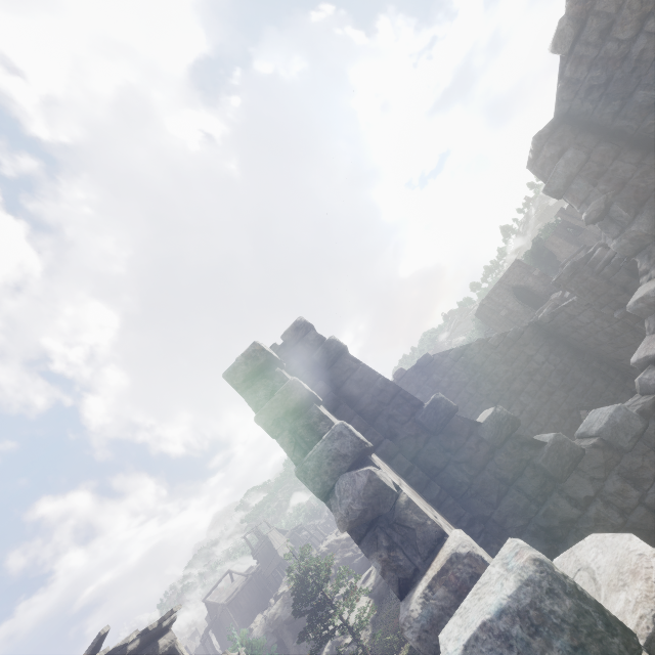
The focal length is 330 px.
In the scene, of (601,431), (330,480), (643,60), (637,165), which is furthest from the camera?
(637,165)

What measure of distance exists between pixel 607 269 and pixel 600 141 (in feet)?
13.9

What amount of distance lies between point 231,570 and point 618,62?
6696 cm

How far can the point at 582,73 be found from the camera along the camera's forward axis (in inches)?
273

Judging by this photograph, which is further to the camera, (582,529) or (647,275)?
(647,275)

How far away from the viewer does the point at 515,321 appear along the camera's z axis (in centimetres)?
3166

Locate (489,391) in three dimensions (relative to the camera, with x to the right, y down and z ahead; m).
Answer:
(7.21, 2.84, 14.55)

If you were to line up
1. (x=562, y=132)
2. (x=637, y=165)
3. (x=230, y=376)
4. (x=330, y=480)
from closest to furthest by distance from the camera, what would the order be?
1. (x=330, y=480)
2. (x=230, y=376)
3. (x=637, y=165)
4. (x=562, y=132)

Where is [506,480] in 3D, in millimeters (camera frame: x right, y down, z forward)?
(3003, 2573, 5508)

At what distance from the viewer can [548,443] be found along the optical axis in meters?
5.54

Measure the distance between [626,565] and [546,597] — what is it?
0.71 metres

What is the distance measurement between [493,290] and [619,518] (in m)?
31.4

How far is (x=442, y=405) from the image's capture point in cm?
609

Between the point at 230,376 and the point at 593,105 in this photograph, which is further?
the point at 593,105

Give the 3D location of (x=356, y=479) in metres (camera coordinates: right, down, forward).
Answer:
(0.27, 1.42, 3.07)

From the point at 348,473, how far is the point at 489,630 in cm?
231

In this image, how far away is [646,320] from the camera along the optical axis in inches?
257

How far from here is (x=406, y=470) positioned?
5633mm

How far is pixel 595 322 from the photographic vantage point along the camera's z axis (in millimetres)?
12414

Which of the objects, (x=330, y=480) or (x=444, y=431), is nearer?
(x=330, y=480)

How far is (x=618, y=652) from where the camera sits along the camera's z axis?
34.1 inches

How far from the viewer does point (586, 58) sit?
6.71 meters

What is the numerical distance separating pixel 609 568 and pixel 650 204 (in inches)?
329
